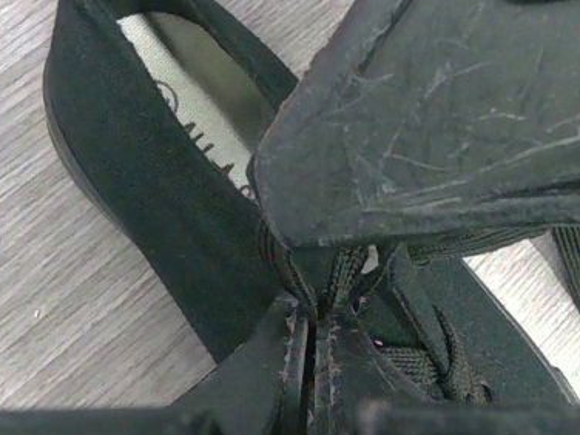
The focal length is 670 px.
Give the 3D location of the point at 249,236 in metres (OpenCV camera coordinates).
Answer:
(-0.010, 0.005, 0.160)

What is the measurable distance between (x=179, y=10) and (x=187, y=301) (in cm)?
7.2

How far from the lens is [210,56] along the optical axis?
167mm

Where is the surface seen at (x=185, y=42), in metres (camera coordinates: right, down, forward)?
(-0.025, -0.043, 0.165)

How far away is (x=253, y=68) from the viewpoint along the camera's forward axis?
166 mm

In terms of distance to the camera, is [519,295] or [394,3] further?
[519,295]

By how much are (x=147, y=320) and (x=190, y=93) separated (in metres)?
0.076

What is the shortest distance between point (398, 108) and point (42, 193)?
0.161 metres

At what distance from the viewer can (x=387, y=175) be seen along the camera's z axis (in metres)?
0.073

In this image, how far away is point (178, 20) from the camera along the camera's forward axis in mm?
163

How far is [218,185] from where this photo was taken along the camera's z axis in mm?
159

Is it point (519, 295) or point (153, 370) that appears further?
point (519, 295)

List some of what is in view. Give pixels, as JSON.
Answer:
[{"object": "lace", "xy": [340, 272]}]

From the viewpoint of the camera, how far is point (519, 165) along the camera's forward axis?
0.227 feet

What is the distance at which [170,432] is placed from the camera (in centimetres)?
3.4

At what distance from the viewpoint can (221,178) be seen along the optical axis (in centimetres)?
15.9

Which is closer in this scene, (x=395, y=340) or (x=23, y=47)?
(x=395, y=340)
